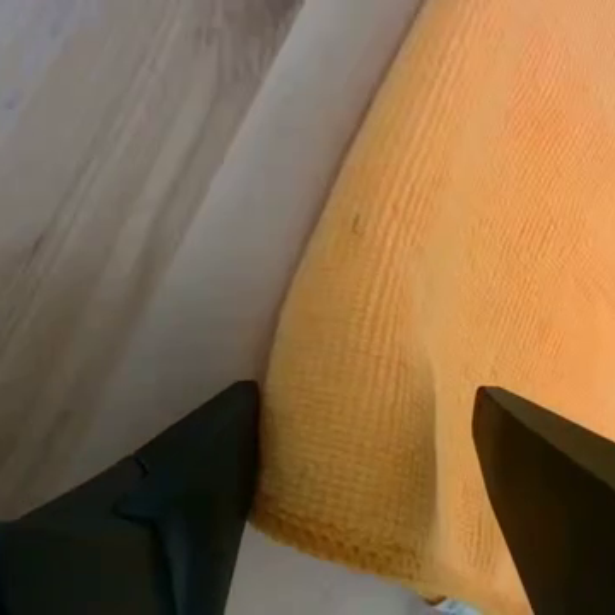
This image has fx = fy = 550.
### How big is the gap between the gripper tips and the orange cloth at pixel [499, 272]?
55 mm

